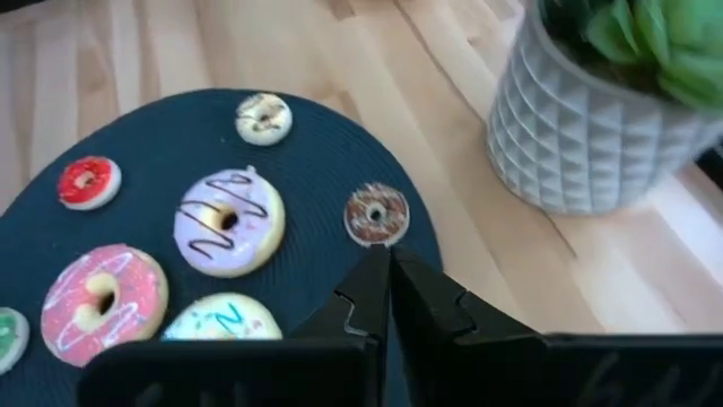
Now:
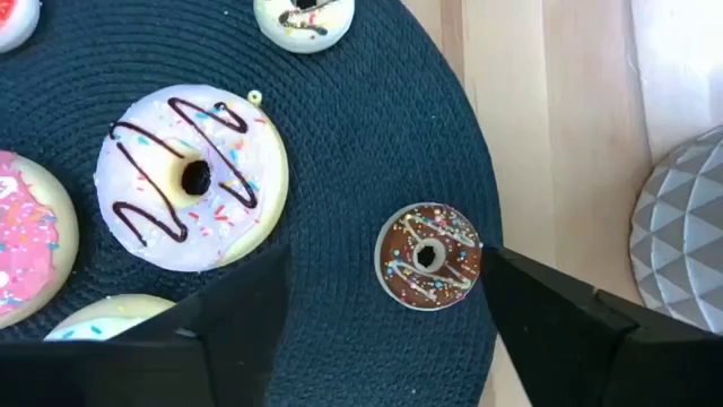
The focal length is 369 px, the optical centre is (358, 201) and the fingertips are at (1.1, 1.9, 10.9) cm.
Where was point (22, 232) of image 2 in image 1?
[140, 278]
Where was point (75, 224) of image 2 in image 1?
[165, 276]
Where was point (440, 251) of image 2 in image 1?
[381, 209]
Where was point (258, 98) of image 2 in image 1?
[252, 169]
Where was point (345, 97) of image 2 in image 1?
[302, 159]
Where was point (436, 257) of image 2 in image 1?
[380, 214]
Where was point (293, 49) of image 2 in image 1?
[264, 142]
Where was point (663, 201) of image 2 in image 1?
[498, 129]
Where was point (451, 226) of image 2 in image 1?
[382, 192]
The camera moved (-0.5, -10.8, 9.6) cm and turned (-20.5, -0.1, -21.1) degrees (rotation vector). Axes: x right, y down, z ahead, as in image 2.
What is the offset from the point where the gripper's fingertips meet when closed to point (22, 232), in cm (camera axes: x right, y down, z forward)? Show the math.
Match in image 1: (140, 278)
Lens distortion: small
Corrected for the turn = (140, 278) rotated by (20.5, 0.1, 21.1) degrees = (146, 61)
Shift in y = 61 − 232 = -171 px
Pixels from centre = 61 − 201 = -140 px
Depth = (focal length × move down − pixels from centre × move ahead) ÷ shift = (369 × (-10.8) − (-140) × 9.6) ÷ (-171) = (-3985.2 − (-1344)) ÷ (-171) = -2641.2 ÷ (-171) = 15.4 cm
Right of the camera ≈ -14.2 cm
Down from the camera ≈ 1.3 cm
Offset = (right, down, depth) − fingertips = (-14.2, 1.3, 15.4) − (1.1, 1.9, 10.9) = (-15.3, -0.6, 4.5) cm
Would the fingertips close on that exact spot? no
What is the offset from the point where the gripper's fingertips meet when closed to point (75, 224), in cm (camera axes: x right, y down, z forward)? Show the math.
Match in image 1: (165, 276)
Lens distortion: small
Corrected for the turn = (165, 276) rotated by (20.5, 0.1, 21.1) degrees = (171, 69)
Shift in y = 69 − 224 = -155 px
Pixels from centre = 69 − 201 = -132 px
Depth = (focal length × move down − pixels from centre × move ahead) ÷ shift = (369 × (-10.8) − (-132) × 9.6) ÷ (-155) = (-3985.2 − (-1267.2)) ÷ (-155) = -2718 ÷ (-155) = 17.5 cm
Right of the camera ≈ -13.6 cm
Down from the camera ≈ 1.1 cm
Offset = (right, down, depth) − fingertips = (-13.6, 1.1, 17.5) − (1.1, 1.9, 10.9) = (-14.7, -0.8, 6.6) cm
Would the fingertips close on that exact spot? no
